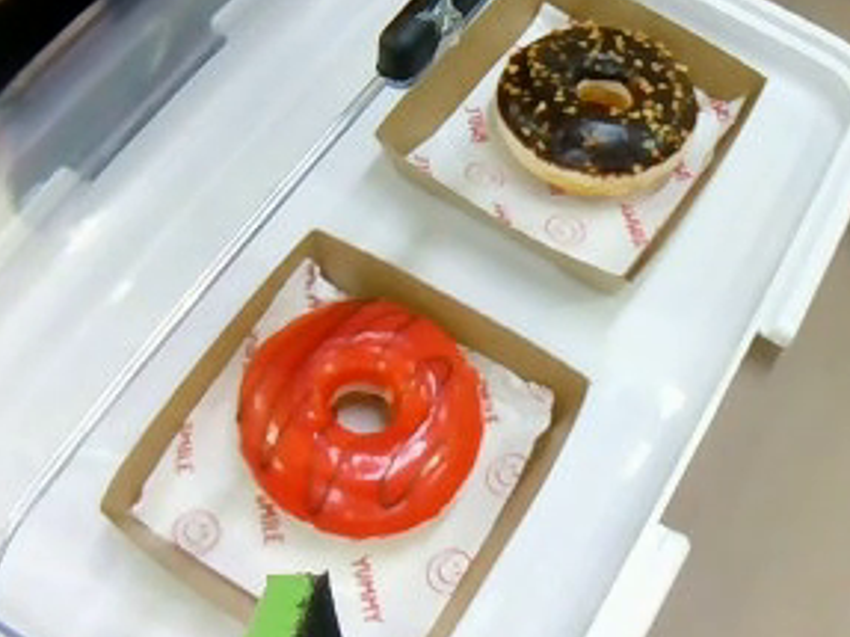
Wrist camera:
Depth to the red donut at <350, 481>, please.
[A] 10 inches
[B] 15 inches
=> [B] 15 inches
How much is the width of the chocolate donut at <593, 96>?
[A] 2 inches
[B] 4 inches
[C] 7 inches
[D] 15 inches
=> [B] 4 inches
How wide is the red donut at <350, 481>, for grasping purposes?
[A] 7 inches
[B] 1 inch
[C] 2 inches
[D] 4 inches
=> [D] 4 inches
